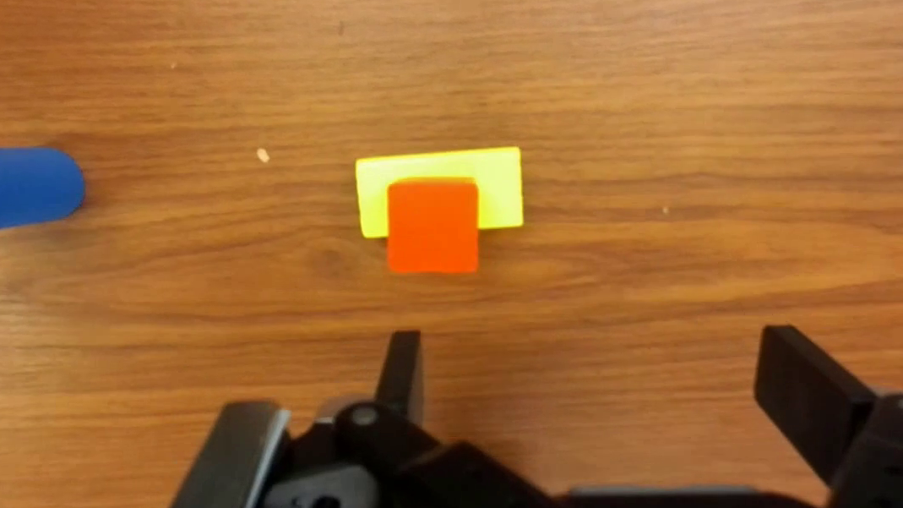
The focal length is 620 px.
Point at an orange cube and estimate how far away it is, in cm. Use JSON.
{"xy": [430, 202], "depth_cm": 20.4}
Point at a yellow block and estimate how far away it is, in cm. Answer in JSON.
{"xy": [490, 166], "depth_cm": 22.5}
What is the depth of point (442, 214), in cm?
20.5
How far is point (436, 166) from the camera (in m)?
0.224
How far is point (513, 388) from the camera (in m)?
0.274
